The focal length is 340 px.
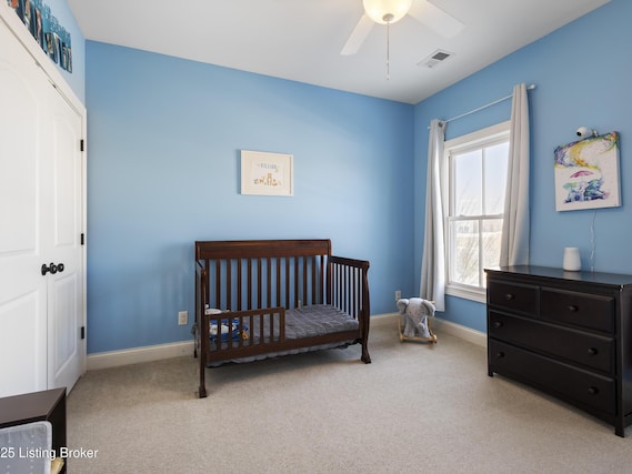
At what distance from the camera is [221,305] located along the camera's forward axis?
9.91ft

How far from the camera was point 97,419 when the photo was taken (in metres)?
1.95

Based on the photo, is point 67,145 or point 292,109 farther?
point 292,109

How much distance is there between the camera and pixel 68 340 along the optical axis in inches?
88.6

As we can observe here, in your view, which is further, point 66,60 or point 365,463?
point 66,60

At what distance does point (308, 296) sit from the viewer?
3315 millimetres

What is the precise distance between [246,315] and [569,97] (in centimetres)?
279

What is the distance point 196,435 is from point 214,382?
0.65 metres

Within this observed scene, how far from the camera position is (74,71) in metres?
2.42

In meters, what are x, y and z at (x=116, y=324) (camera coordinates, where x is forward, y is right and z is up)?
(2.75, -1.59, -0.70)

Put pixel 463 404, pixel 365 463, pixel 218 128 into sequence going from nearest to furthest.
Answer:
pixel 365 463, pixel 463 404, pixel 218 128

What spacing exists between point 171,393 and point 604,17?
3.76m

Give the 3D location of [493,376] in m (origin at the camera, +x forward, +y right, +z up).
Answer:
(2.39, 1.29, -1.02)

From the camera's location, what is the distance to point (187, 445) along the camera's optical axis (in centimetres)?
170

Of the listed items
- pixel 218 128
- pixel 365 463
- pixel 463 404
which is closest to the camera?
pixel 365 463

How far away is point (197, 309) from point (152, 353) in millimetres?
517

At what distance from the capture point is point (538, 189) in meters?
2.56

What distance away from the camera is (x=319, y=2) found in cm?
215

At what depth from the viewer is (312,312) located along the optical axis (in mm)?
2994

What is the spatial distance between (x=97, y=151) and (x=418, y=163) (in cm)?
312

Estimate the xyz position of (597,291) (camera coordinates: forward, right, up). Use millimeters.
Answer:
(1776, 1538, -297)

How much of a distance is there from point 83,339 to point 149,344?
1.50ft

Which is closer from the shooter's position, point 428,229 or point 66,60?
point 66,60
